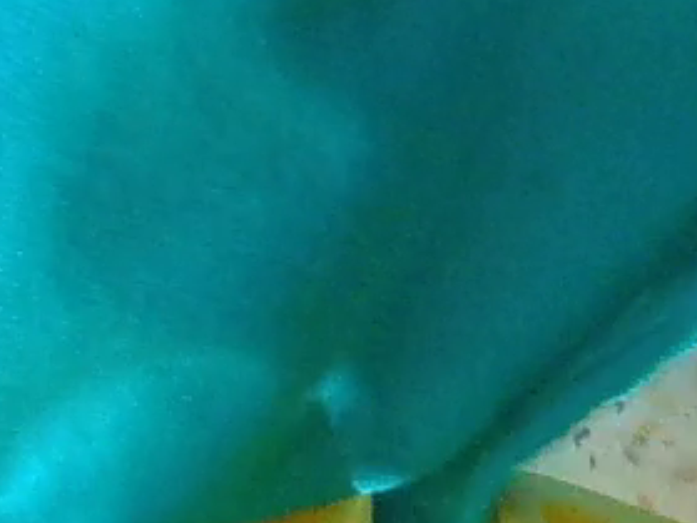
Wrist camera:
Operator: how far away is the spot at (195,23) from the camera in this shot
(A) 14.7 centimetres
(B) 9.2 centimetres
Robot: B
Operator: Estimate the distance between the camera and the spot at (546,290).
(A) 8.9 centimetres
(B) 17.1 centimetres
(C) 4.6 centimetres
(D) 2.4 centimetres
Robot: A
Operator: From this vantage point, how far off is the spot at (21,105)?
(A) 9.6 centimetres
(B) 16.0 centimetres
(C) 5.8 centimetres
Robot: A
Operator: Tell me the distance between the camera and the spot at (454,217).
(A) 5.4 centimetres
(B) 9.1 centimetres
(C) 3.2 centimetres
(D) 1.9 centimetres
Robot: B
